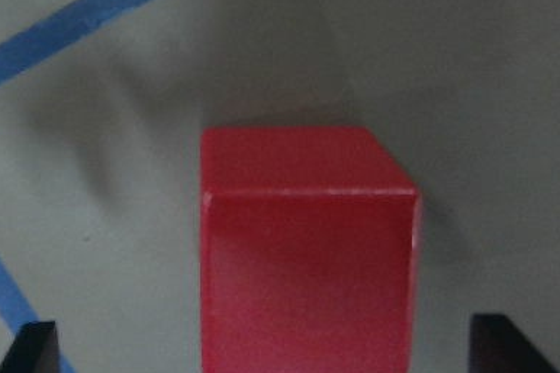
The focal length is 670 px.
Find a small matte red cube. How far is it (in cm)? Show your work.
Location: (308, 208)
Opposite edges: (200, 253), (415, 253)
Apparent span = 415 − 200 = 215 px
Actual span ≈ 4.7 cm
Distance from the camera = focal length × actual span / apparent span = 670 × 4.7 / 215 = 14.6 cm
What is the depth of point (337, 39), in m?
0.189
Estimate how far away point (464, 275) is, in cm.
20.6
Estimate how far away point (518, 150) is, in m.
0.197
